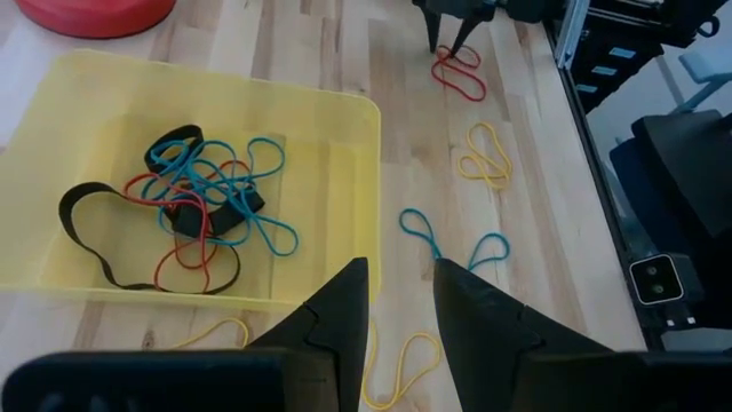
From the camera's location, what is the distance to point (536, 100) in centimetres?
48.1

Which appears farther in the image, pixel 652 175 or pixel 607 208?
pixel 652 175

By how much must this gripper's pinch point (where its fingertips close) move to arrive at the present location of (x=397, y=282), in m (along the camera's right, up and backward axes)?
(0.015, -0.046, -0.222)

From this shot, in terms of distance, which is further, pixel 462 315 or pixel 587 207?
pixel 587 207

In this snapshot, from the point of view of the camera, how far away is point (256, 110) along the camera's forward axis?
33.9cm

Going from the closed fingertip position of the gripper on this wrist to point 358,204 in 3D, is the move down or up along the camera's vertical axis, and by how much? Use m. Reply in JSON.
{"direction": "up", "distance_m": 0.024}

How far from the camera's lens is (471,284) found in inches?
3.38

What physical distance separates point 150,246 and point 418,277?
22.6 cm

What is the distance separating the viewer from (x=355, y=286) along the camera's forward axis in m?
0.08

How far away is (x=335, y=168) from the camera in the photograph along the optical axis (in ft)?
1.20

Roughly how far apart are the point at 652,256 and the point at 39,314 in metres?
0.53

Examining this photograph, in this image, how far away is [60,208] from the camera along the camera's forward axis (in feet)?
0.90

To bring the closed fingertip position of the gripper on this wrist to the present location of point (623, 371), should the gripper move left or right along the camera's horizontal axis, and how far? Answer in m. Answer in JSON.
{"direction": "right", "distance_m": 0.016}

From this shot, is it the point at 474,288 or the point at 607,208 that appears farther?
the point at 607,208

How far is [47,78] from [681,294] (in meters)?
0.55

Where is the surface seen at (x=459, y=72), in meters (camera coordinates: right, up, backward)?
(0.114, 0.174, -0.469)

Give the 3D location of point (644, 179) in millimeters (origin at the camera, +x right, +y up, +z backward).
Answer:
(832, 91, -1108)

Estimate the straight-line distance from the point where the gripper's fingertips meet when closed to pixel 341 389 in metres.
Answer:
0.05

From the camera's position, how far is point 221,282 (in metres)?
0.29

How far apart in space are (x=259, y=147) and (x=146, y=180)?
100 millimetres

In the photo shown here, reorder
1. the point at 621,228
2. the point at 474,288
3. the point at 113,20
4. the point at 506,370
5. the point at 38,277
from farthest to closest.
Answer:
the point at 621,228 → the point at 113,20 → the point at 38,277 → the point at 474,288 → the point at 506,370

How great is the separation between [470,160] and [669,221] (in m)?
0.99

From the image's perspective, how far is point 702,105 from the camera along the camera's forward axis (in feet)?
3.98

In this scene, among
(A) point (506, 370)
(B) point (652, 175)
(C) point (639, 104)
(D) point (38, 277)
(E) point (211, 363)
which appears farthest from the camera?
(C) point (639, 104)

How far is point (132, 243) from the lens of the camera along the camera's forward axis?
0.29 meters

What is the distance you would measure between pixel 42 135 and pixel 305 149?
20.2 centimetres

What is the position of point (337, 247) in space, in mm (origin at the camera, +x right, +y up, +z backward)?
(-28, -34, -332)
